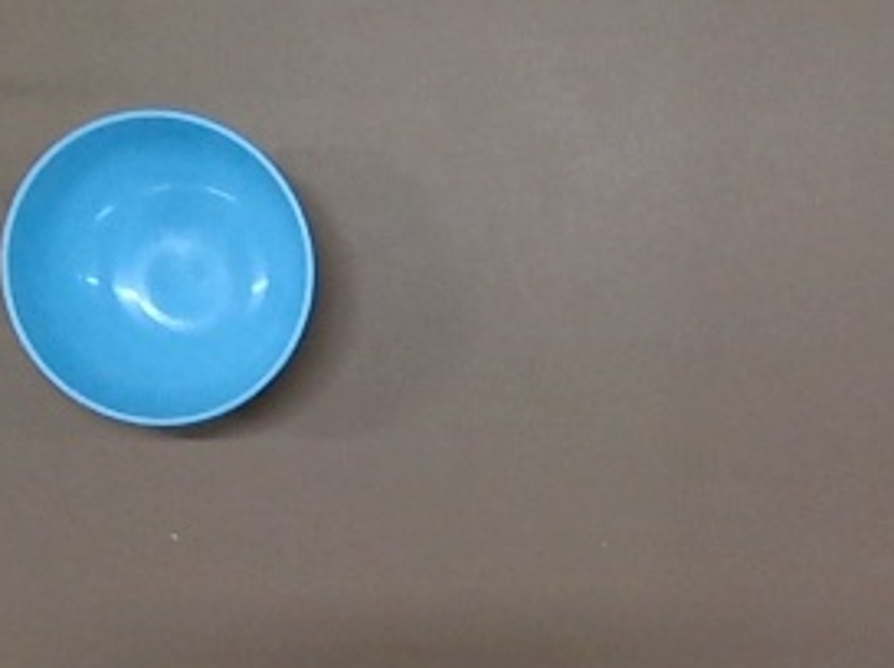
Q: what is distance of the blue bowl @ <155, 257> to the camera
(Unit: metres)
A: 0.578 metres
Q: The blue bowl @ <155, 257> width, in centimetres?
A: 13.3 centimetres
